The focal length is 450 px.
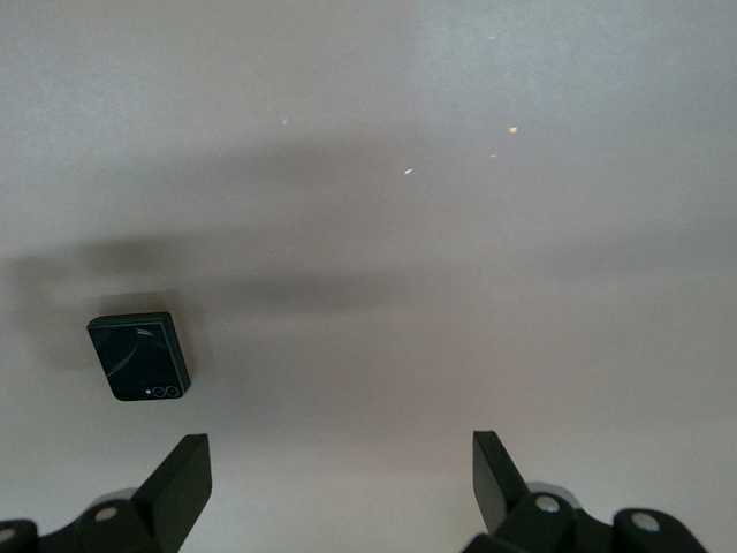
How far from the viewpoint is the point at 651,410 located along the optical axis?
39.8 centimetres

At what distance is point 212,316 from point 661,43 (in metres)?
0.396

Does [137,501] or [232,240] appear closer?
[137,501]

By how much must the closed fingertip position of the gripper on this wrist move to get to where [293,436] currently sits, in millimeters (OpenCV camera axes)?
(-66, 95, 272)

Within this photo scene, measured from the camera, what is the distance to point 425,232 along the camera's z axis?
0.352 meters

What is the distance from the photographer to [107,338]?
388 mm

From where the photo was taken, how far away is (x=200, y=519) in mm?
487

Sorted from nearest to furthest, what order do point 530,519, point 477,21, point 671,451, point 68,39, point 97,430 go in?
1. point 530,519
2. point 477,21
3. point 68,39
4. point 671,451
5. point 97,430

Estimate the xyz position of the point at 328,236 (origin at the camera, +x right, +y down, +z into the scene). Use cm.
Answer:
(-3.4, -3.3, 35.9)

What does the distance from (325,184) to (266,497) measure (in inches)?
13.25

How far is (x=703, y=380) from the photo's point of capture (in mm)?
383

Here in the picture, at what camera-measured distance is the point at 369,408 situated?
418 mm

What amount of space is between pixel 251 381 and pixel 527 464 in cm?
27.7

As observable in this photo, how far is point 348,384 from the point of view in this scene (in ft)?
1.343

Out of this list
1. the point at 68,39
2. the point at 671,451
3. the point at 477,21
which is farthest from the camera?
the point at 671,451

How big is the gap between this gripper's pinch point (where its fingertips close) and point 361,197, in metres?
0.219

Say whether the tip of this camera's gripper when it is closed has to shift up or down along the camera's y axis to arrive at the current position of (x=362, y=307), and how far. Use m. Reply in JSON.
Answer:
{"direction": "up", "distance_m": 0.035}

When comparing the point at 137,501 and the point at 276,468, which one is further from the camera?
the point at 276,468

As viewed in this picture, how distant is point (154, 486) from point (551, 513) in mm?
99

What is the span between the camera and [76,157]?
0.348 meters

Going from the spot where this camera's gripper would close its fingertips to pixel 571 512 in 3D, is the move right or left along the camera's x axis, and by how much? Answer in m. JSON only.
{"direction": "right", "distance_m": 0.057}

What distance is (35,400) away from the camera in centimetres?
44.1

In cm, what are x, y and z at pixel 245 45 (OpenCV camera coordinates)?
(-8.8, -16.4, 31.1)

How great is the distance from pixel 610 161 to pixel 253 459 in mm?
418

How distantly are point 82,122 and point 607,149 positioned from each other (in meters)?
0.393

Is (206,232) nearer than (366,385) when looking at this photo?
Yes

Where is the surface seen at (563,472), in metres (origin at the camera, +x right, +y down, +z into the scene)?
(0.187, 0.189, 0.430)
